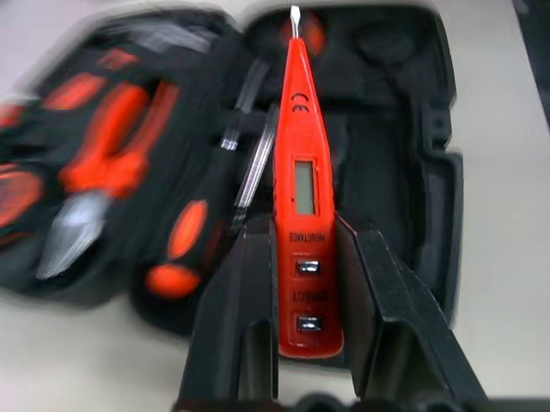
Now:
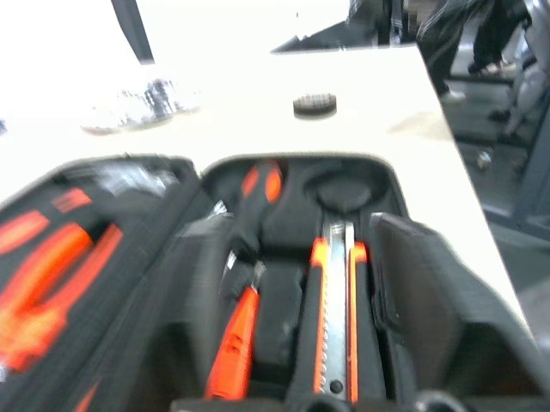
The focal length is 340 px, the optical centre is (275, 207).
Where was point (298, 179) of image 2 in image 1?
[341, 31]
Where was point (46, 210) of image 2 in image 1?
[95, 70]
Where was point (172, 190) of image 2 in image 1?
[213, 45]
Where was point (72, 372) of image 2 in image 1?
[167, 197]
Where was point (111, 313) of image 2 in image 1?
[186, 154]
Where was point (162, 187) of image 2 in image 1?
[202, 42]
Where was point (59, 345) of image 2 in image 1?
[149, 179]
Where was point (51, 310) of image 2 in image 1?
[132, 154]
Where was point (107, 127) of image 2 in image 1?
out of view
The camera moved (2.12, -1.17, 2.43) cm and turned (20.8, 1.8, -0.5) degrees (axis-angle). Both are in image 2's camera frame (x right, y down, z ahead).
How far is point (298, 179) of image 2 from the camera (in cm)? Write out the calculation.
In image 1: (341, 31)
Lens distortion: small
Corrected for the turn = (341, 31) rotated by (-20.8, -1.8, 0.5) degrees = (324, 169)
Disparity in x = 324 - 298 = 26 px
Pixels from centre = 324 - 275 = 49 px
Depth = (focal length * move right - pixels from centre * move ahead) / disparity = (340 * 2.12 - 49 * 2.43) / 26 = (720.8 - 119.07) / 26 = 601.73 / 26 = 23.1 cm
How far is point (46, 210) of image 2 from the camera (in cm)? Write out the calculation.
In image 1: (95, 70)
Lens distortion: small
Corrected for the turn = (95, 70) rotated by (-20.8, -1.8, 0.5) degrees = (96, 198)
Disparity in x = 96 - 46 = 50 px
Pixels from centre = 96 - 275 = -179 px
Depth = (focal length * move right - pixels from centre * move ahead) / disparity = (340 * 2.12 - (-179) * 2.43) / 50 = (720.8 - (-434.97)) / 50 = 1155.77 / 50 = 23.1 cm
